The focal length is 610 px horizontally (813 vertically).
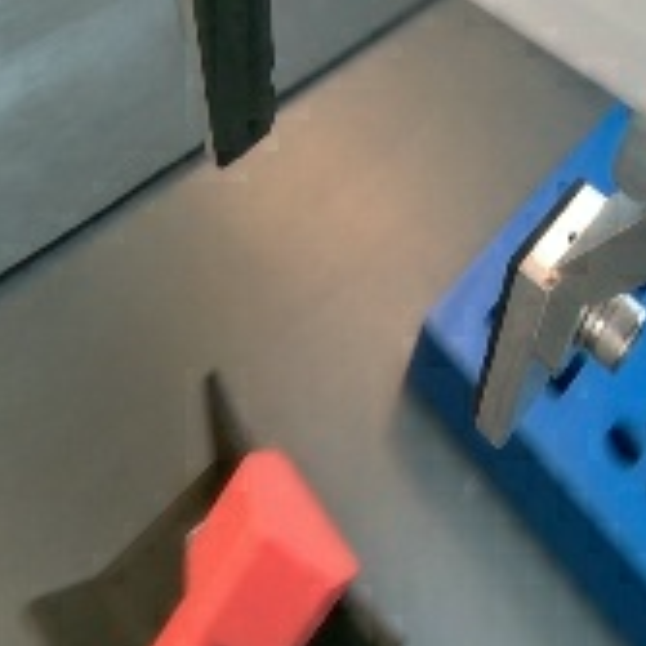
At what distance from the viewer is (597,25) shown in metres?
0.07

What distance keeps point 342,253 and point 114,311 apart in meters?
0.15

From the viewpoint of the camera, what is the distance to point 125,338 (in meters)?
0.36

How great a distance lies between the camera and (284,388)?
353 millimetres

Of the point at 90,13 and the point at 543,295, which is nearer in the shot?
the point at 543,295

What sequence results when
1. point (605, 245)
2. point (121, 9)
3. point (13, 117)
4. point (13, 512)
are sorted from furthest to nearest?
1. point (121, 9)
2. point (13, 117)
3. point (13, 512)
4. point (605, 245)

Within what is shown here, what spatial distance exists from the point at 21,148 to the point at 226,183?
0.12m

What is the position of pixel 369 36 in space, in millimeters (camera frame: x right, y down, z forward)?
(38, -173, 497)

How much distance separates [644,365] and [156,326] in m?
0.28

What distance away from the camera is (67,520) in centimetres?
30.7

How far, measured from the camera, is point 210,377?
26.7 cm

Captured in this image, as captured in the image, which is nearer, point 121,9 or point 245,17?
point 245,17

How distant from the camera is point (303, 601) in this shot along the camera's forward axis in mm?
219

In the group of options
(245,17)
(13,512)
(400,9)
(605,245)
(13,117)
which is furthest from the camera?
(400,9)

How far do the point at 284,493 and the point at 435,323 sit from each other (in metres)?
0.12

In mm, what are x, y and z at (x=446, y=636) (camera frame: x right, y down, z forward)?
(63, 121, 302)

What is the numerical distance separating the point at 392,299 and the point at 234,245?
10.5 cm

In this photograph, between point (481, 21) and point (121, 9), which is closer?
point (121, 9)

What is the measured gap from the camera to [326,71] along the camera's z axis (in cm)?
47.5

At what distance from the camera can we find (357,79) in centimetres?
47.4

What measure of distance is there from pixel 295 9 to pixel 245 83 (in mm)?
330

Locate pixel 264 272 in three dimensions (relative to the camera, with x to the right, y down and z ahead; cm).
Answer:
(-3.7, -2.4, 38.7)

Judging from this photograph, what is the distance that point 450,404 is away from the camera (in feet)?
1.10
